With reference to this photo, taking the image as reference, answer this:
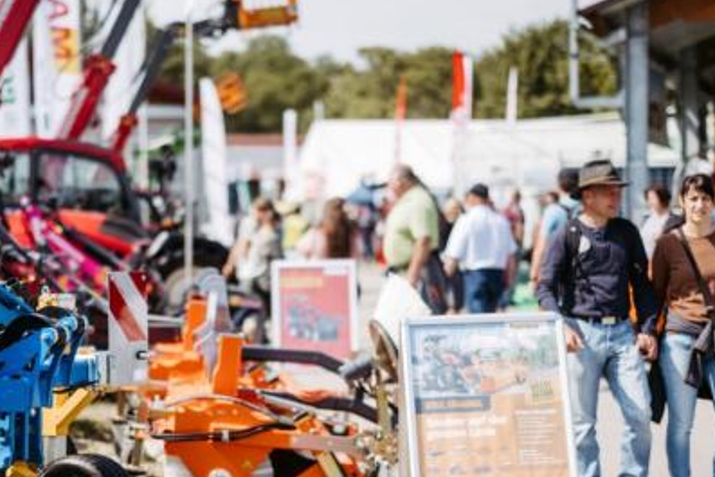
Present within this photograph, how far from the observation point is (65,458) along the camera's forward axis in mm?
5523

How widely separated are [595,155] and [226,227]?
599 cm

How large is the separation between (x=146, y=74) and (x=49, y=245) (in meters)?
9.21

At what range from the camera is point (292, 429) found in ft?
21.4

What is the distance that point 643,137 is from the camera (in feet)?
50.3

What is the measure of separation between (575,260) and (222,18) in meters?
14.1

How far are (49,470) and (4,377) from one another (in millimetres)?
572

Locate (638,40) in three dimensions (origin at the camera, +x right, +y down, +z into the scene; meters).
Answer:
(3.51, -2.48, 15.68)

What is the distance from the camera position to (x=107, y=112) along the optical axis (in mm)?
22981

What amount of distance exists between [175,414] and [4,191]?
8.36 meters

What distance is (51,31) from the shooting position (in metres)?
20.2

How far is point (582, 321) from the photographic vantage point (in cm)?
690

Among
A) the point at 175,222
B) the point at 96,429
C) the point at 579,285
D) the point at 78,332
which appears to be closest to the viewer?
the point at 78,332

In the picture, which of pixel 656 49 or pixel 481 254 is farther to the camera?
pixel 656 49

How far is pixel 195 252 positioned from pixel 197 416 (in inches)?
334

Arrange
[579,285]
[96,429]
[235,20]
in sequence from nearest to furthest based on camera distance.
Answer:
[579,285], [96,429], [235,20]

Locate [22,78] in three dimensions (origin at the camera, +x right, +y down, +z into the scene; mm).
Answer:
(-5591, -2680, 20277)

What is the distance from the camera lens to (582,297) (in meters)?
6.88

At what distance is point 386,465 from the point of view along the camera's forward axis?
24.7 feet

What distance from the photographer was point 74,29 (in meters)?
20.4

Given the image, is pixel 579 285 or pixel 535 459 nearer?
pixel 535 459

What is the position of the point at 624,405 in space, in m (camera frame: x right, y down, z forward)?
(1.48, 0.93, 6.88)

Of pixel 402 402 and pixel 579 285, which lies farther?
pixel 579 285
